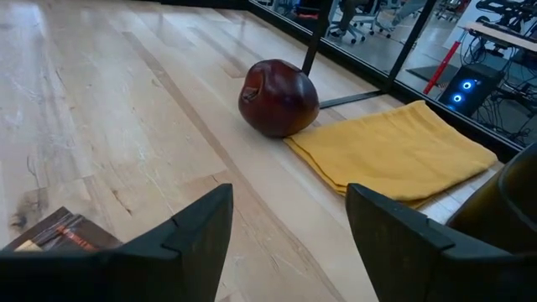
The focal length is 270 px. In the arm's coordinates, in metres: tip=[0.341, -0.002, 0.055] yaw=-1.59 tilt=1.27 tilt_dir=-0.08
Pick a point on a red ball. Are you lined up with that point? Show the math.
Red ball: pixel (278, 96)
Going straight down, the gripper lands at: (263, 281)
Offset right in the picture ≈ 0.002 m
Offset up in the picture ≈ 0.134 m
Picture right, in the arm's axes = (cos(yaw), sin(yaw)) = (cos(-1.59), sin(-1.59)) = (-0.019, -1.000)
Picture up, in the arm's axes = (-sin(yaw), cos(yaw)) = (1.000, -0.019)
Move = offset right × picture right + offset up × picture up = 0.002 × (-0.019, -1.000) + 0.134 × (1.000, -0.019) = (0.134, -0.005) m
Goal = tip + move = (0.341, -0.002) + (0.134, -0.005) = (0.475, -0.007) m
Length of the move = √(0.134² + (-0.005)²) = 0.134 m
Lined up (within 0.02 m)? 0.134 ≥ 0.02, so no
